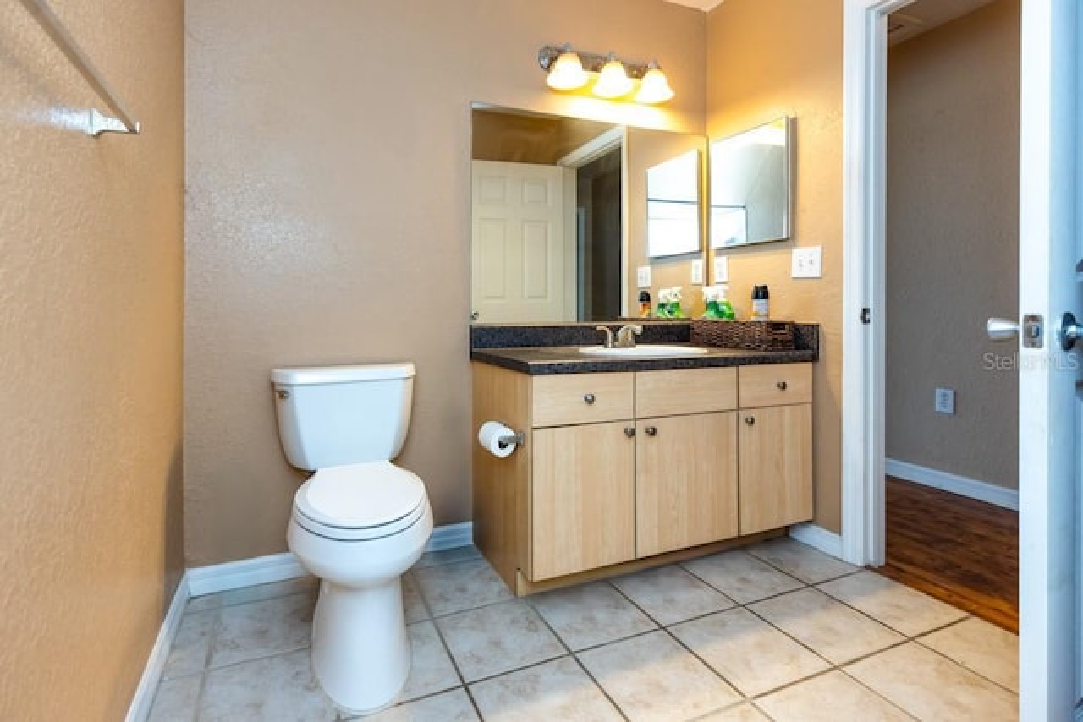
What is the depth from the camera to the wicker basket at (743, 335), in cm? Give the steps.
Opposite edges: (690, 334), (794, 336)
Real size across the line of sight: about 38.3 cm
Size in the image = sqrt((794 - 690)^2 + (336 - 334)^2) = 104 px
Focal length: about 590 px
Distance = focal length * real size / size in the image = 590 * 38.3 / 104 = 217.3 cm
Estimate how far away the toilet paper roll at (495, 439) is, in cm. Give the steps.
Opposite edges: (478, 428), (515, 449)
Real size across the line of sight: about 12.4 cm
Size in the image = sqrt((515 - 478)^2 + (449 - 428)^2) = 43 px
Distance = focal length * real size / size in the image = 590 * 12.4 / 43 = 170.1 cm
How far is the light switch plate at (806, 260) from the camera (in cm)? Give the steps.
Opposite edges: (806, 246), (806, 279)
Real size across the line of sight: about 11.6 cm
Size in the image = 279 - 246 = 33 px
Distance = focal length * real size / size in the image = 590 * 11.6 / 33 = 207.4 cm
